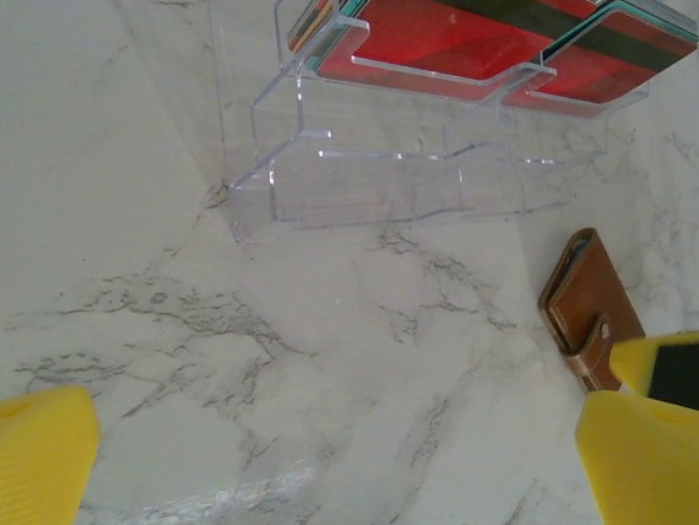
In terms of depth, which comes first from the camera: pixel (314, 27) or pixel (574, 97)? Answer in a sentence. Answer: Pixel (314, 27) sits closer.
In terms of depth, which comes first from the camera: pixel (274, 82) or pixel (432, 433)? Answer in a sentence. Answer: Pixel (274, 82) sits closer.
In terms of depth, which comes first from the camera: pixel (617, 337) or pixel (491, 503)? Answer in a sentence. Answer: Pixel (491, 503) sits closer.
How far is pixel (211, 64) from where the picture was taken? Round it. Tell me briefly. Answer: Looks like 18 cm.
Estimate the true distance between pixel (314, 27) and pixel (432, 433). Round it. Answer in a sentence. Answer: My estimate is 20 cm.
